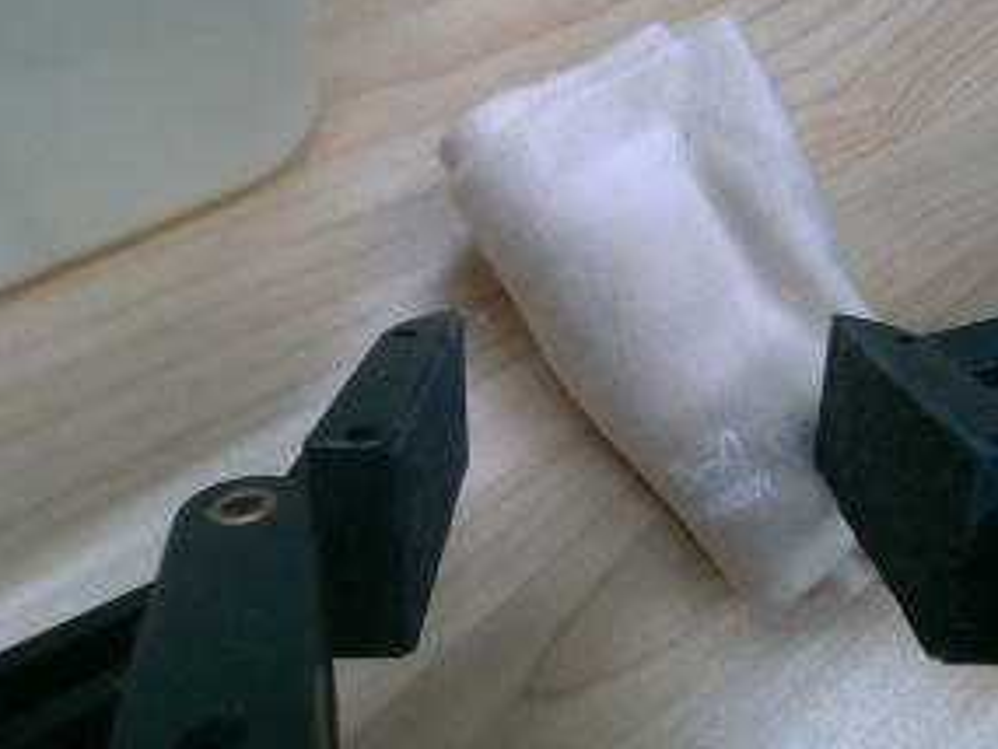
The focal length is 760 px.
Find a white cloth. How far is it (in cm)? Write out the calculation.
Pixel: (639, 190)
Edge pixels: (577, 70), (834, 583)
Span in the image = sqrt((834 - 577)**2 + (583 - 70)**2) = 574 px
True span ~ 9.3 cm
Depth = focal length * true span / span in the image = 760 * 9.3 / 574 = 12.3 cm
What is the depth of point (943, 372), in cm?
8.0
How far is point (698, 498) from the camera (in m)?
0.117
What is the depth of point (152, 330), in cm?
12.4
